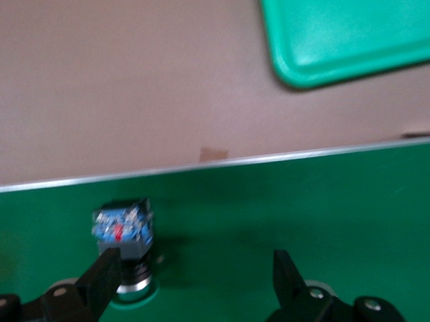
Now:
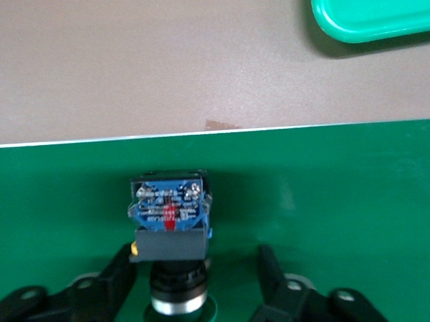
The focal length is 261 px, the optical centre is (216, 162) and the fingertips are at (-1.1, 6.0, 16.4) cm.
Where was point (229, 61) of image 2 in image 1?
[215, 100]
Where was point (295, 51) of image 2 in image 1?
[267, 90]
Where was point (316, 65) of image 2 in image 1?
[284, 99]
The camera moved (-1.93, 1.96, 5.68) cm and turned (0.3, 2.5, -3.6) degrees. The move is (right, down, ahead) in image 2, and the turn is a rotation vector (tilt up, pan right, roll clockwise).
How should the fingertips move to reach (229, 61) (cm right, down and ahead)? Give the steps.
Match in image 1: (215, 100)
Lens distortion: small
With the camera's turn undone = (215, 100) rotated by (-0.3, -2.5, 3.6) degrees = (207, 101)
Parallax in y = 101 - 61 = 40 px
Pixels from centre = 101 - 162 = -61 px
Depth = (focal length × move down - pixels from centre × move ahead) / parallax = (261 × 1.96 - (-61) × 5.68) / 40 = (511.56 - (-346.48)) / 40 = 858.04 / 40 = 21.5 cm
Right of the camera = (x - centre x) × depth / focal length = (229 - 216) × 21.5 / 261 = 1.1 cm
Down from the camera = (y - centre y) × depth / focal length = (61 - 162) × 21.5 / 261 = -8.3 cm
Offset = (right, down, depth) - fingertips = (1.1, -8.3, 21.5) - (-1.1, 6.0, 16.4) = (2.2, -14.3, 5.1) cm
If I closed now, would that point be between the fingertips? no
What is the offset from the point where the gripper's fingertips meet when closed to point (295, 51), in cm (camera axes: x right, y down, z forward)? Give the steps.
Match in image 1: (267, 90)
Lens distortion: small
With the camera's turn undone = (267, 90) rotated by (-0.3, -2.5, 3.6) degrees = (260, 95)
Parallax in y = 95 - 51 = 44 px
Pixels from centre = 95 - 162 = -67 px
Depth = (focal length × move down - pixels from centre × move ahead) / parallax = (261 × 1.96 - (-67) × 5.68) / 44 = (511.56 - (-380.56)) / 44 = 892.12 / 44 = 20.3 cm
Right of the camera = (x - centre x) × depth / focal length = (295 - 216) × 20.3 / 261 = 6.1 cm
Down from the camera = (y - centre y) × depth / focal length = (51 - 162) × 20.3 / 261 = -8.6 cm
Offset = (right, down, depth) - fingertips = (6.1, -8.6, 20.3) - (-1.1, 6.0, 16.4) = (7.2, -14.6, 3.9) cm
If I closed now, would that point be between the fingertips? no
